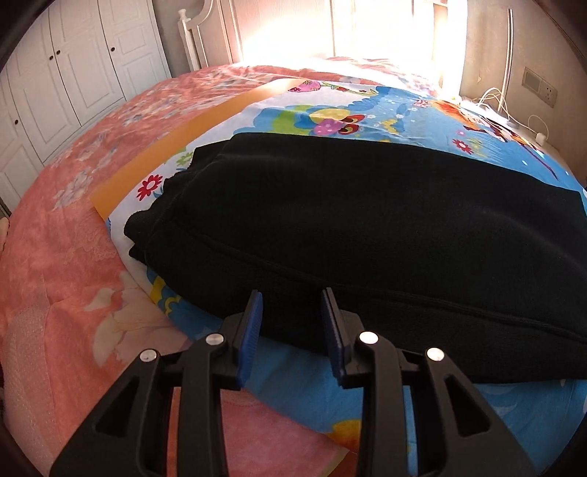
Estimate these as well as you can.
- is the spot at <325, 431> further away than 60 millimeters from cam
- yes
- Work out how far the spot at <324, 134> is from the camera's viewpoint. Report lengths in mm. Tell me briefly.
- Roughly 287 millimeters from the viewpoint.
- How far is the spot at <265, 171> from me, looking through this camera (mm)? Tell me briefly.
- I'd estimate 170 millimeters.
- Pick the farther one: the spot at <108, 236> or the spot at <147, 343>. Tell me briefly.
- I think the spot at <108, 236>.
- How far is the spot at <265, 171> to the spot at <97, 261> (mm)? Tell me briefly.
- They're about 236 millimeters apart.
